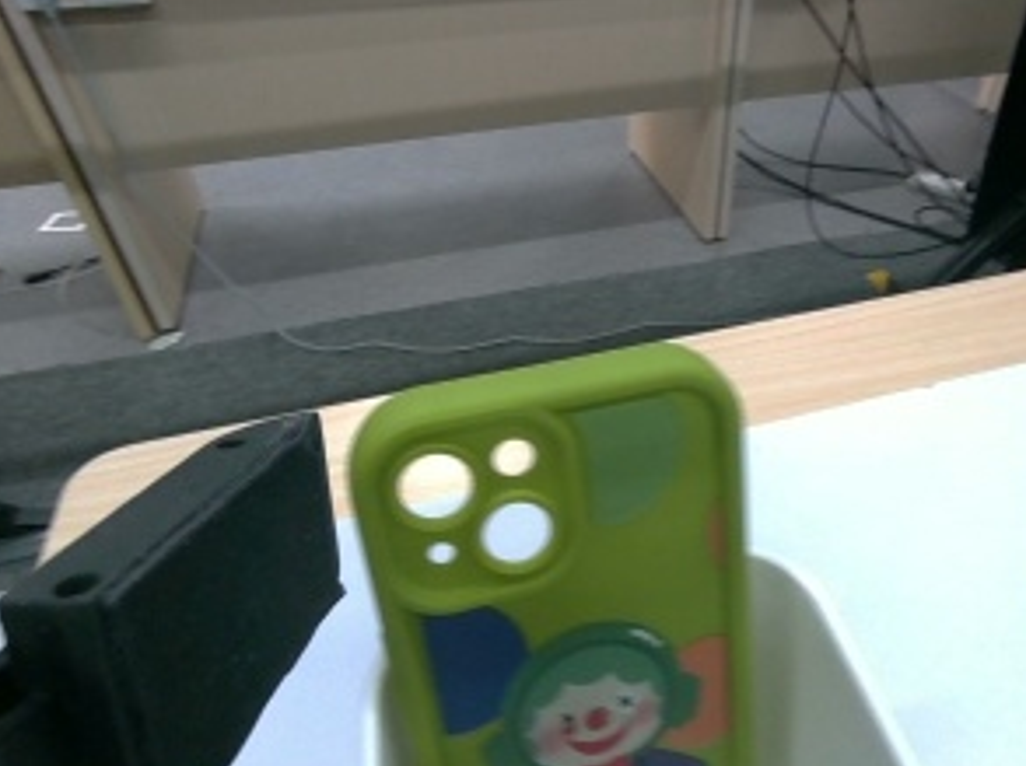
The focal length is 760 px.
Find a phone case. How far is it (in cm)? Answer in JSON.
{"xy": [565, 578], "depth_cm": 15.1}
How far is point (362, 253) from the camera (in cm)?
178.3
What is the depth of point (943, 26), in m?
1.581
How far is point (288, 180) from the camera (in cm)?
207.4
